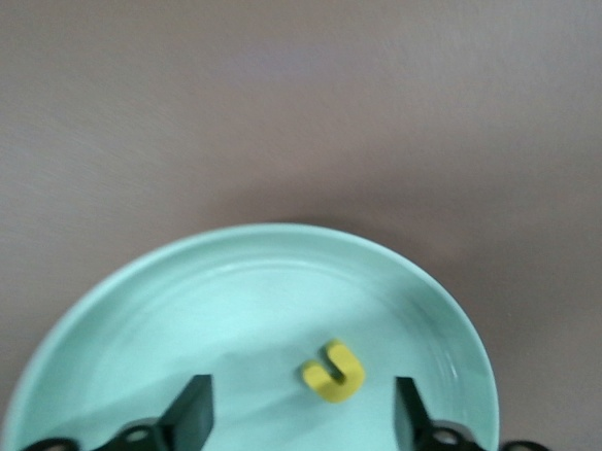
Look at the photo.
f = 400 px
Using the camera on the wrist, should the hand be nudged up or down to point right at the green plate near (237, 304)? Answer: up
Do I correct left or right to get aligned with the green plate? Answer: left
